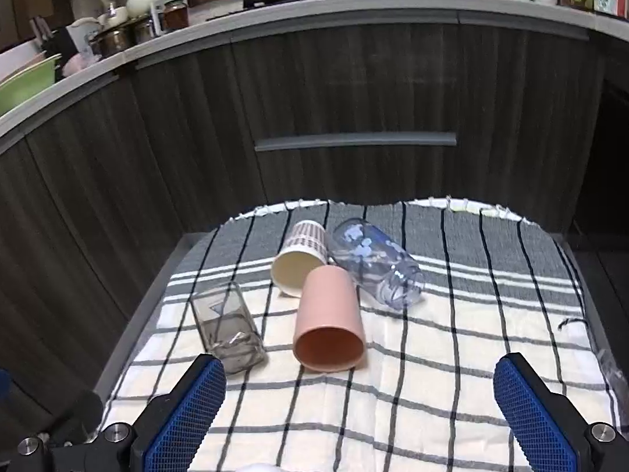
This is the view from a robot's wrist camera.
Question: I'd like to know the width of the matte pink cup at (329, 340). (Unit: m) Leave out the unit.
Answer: 0.063

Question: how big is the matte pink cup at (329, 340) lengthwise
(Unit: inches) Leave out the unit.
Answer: 4.7

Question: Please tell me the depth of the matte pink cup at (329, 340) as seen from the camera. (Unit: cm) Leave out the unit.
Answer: 38.4

